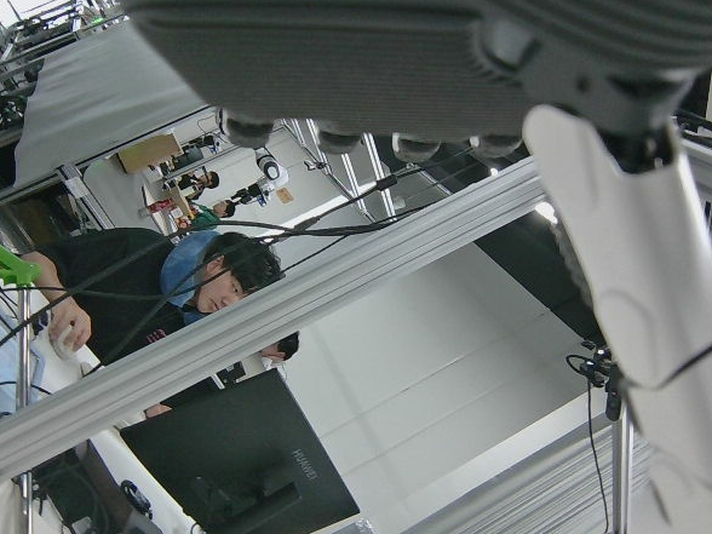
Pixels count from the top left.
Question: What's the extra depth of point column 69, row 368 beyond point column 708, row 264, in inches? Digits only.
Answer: 44.7

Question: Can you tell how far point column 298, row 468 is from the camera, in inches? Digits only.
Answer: 46.7

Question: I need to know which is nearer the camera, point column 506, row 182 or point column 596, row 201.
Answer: point column 596, row 201

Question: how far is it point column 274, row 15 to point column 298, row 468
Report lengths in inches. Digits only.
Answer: 47.7

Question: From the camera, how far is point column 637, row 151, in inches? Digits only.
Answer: 2.9

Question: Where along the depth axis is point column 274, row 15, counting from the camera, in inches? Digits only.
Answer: 2.8

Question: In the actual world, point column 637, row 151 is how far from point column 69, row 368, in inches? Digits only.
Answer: 52.6

